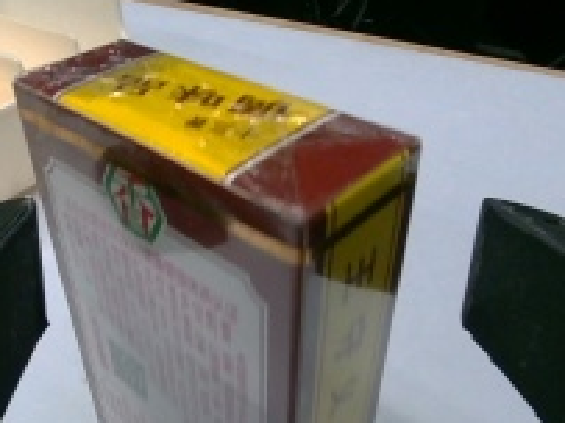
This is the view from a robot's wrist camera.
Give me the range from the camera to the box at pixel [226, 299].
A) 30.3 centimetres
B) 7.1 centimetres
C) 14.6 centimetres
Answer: B
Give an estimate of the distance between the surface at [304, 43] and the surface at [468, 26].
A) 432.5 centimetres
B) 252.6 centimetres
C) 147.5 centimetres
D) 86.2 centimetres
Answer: C
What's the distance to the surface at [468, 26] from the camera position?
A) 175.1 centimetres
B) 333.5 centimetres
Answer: A
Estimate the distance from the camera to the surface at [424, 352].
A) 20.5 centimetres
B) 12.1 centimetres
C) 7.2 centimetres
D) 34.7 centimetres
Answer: A
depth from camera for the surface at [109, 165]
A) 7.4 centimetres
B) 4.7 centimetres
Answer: A
